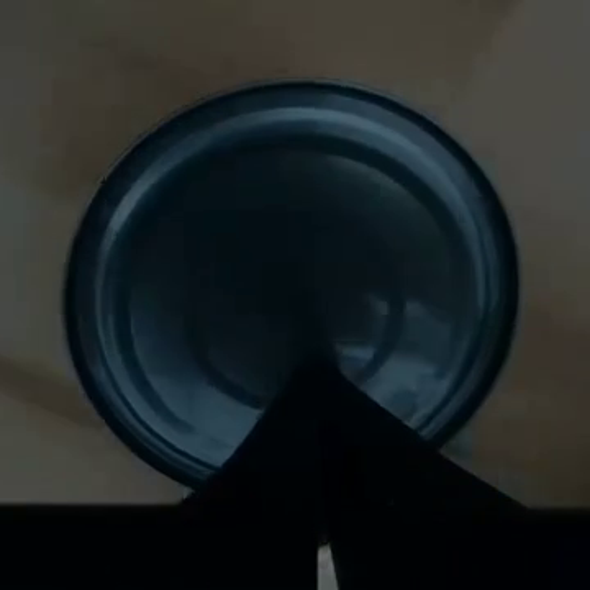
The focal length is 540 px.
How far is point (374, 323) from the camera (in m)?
0.123
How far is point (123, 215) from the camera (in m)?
0.113
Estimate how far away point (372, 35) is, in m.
0.104
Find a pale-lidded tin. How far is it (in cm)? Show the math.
Position in the image: (231, 246)
Edges: (66, 316), (511, 236)
Size in pixels = sqrt((511 - 66)**2 + (316 - 236)**2) = 452 px
True size ~ 10.1 cm
Depth = focal length * true size / size in pixels = 540 * 10.1 / 452 = 12.1 cm
